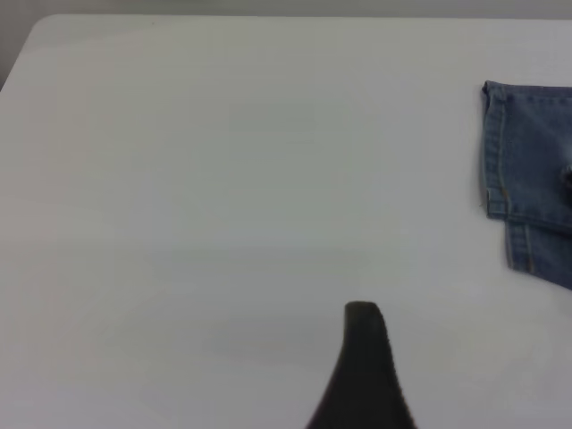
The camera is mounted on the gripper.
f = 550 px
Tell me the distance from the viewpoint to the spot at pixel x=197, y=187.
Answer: 54.6 centimetres.
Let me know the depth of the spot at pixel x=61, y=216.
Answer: 52.4 centimetres.
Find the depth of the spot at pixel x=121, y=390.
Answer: 42.6 centimetres.
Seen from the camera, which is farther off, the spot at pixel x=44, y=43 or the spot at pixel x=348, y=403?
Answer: The spot at pixel x=44, y=43.
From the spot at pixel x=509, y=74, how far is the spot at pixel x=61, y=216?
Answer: 51.7 centimetres.
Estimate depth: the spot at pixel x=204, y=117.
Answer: 60.6 centimetres.
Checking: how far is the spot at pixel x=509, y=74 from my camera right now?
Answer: 64.6 centimetres.
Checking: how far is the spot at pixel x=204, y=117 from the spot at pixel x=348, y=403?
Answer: 55.0 centimetres.
